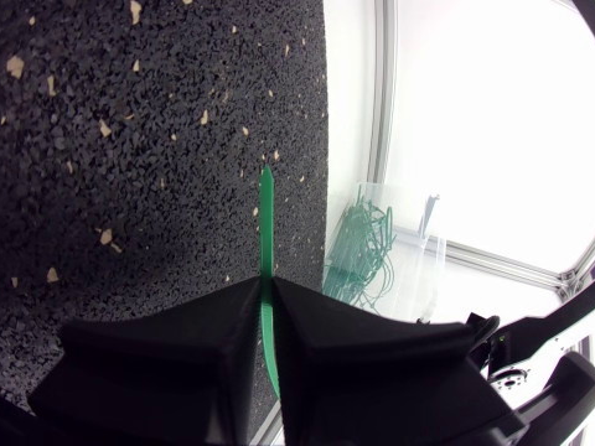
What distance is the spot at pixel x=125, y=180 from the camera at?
7.4 centimeters or so.

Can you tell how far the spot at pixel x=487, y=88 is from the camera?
It's 43.8 centimeters away.

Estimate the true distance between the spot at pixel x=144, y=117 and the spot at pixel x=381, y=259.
37.1 centimeters

